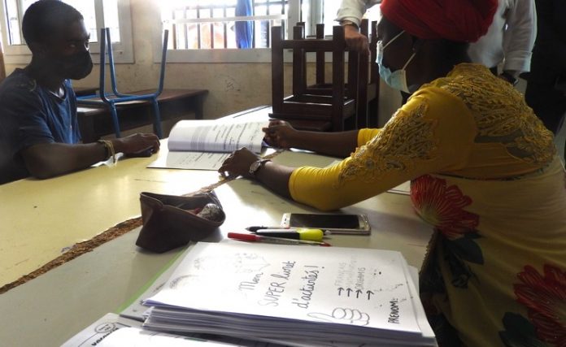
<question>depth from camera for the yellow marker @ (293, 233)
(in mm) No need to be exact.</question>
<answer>1063 mm</answer>
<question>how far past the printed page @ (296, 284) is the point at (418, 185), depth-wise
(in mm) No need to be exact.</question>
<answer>322 mm</answer>
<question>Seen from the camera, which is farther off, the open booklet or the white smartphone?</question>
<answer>the open booklet</answer>
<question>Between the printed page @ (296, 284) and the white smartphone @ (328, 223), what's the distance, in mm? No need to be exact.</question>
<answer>261 mm</answer>
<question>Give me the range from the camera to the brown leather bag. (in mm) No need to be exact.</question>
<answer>1026 mm</answer>
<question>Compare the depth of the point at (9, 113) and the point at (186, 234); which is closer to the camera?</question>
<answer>the point at (186, 234)</answer>
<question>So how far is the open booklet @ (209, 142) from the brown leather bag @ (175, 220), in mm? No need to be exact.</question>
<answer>628 mm</answer>
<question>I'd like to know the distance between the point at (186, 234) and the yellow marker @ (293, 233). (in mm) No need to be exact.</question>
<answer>160 mm</answer>
